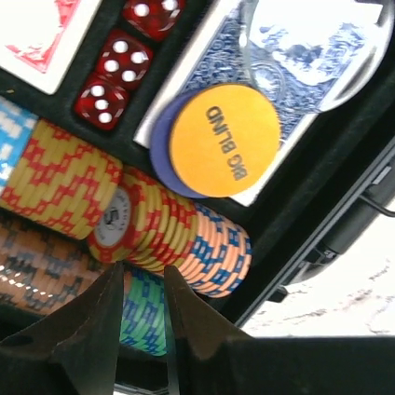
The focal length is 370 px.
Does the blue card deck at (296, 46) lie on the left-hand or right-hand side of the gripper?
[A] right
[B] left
A

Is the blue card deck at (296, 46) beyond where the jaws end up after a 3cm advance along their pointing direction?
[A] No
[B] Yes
B

